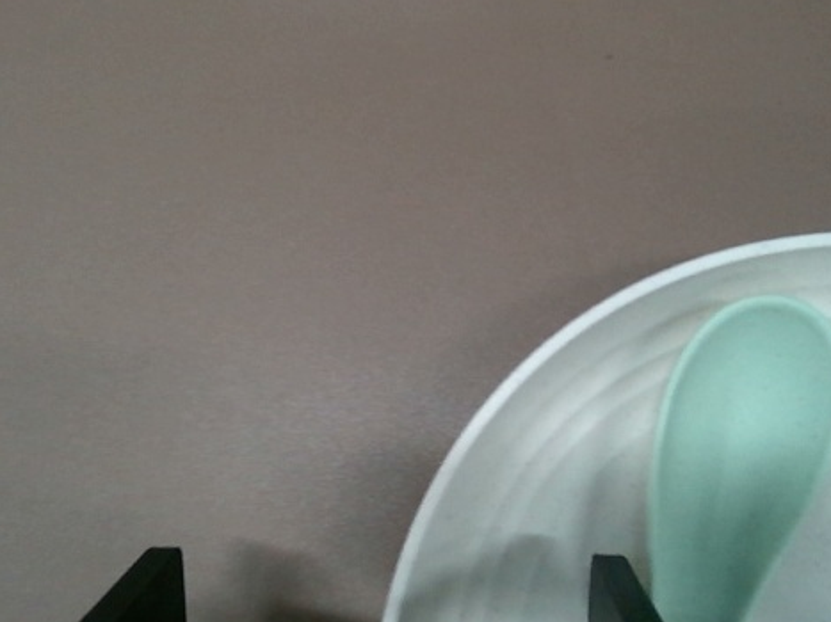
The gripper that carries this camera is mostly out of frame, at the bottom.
- Is the plate located at [497, 505] positioned to the left or right of the gripper in this frame?
- Right
- The plate located at [497, 505]: how far above or below the gripper axis, as the wrist camera sees it?
- Up: 2.0 centimeters
- From the fingertips, how far forward (along the gripper axis) is the plate located at [497, 505]?
- 0.5 centimeters
